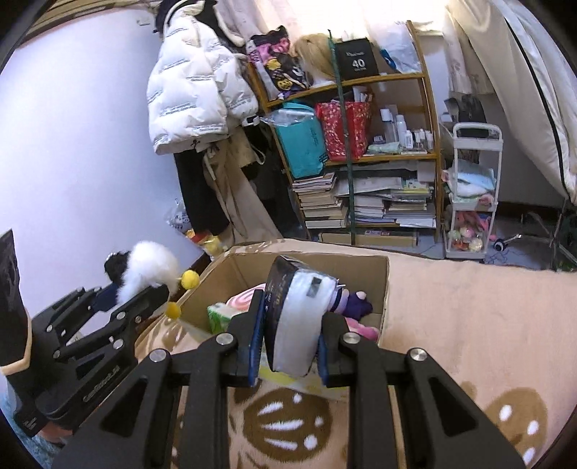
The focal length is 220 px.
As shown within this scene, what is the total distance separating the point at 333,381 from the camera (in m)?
0.067

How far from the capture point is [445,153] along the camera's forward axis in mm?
698

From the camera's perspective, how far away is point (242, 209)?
1.105 m

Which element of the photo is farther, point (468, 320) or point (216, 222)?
point (216, 222)

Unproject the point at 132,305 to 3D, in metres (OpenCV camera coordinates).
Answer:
(-0.109, 0.046, 0.124)

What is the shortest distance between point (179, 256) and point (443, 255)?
1.388m

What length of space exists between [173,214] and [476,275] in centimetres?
124.9

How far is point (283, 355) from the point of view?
0.090m

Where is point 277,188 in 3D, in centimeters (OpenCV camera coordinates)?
(-5.4, -27.3, 115.1)

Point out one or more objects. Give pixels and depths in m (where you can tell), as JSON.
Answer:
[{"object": "box", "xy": [310, 262]}, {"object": "green pack", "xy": [220, 314], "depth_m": 0.279}, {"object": "small white cart", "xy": [472, 195], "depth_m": 0.568}, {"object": "pink roll", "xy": [245, 298]}]

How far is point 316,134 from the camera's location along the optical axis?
82.8 centimetres

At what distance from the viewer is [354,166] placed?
3.007 feet

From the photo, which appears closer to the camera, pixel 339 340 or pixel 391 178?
pixel 339 340

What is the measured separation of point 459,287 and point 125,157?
137.1 cm

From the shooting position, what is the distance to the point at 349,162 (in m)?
0.790

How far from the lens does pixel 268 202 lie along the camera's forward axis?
46.21 inches

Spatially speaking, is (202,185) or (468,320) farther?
(202,185)

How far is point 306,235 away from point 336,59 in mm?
883
